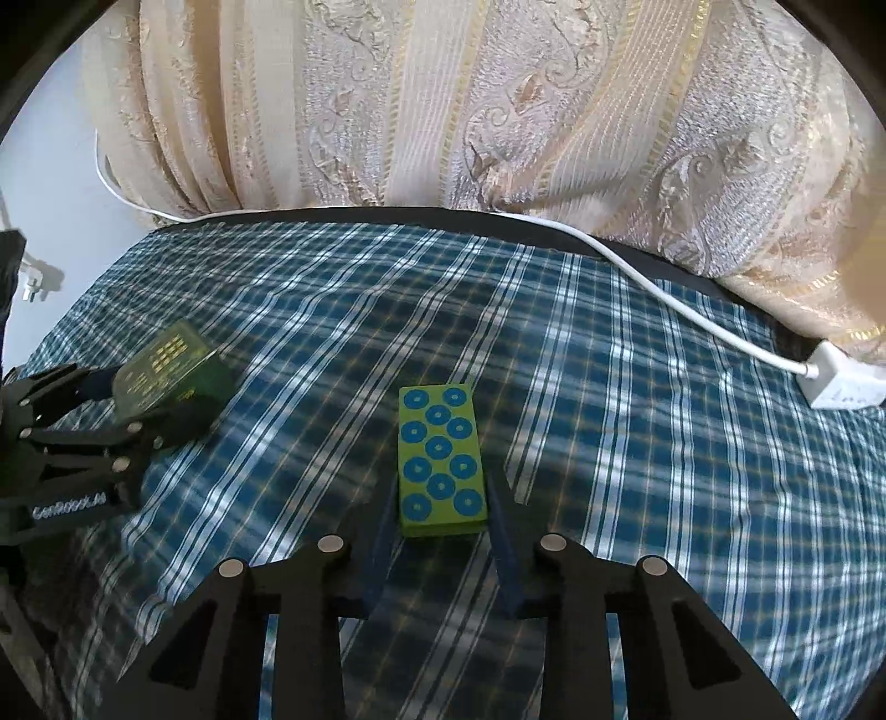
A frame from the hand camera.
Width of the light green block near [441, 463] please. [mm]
Approx. 29 millimeters
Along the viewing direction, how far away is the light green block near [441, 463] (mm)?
Approx. 114 millimeters
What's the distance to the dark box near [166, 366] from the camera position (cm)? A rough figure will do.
Approx. 13 centimeters
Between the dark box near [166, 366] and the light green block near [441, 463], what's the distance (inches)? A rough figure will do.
Approx. 6 inches
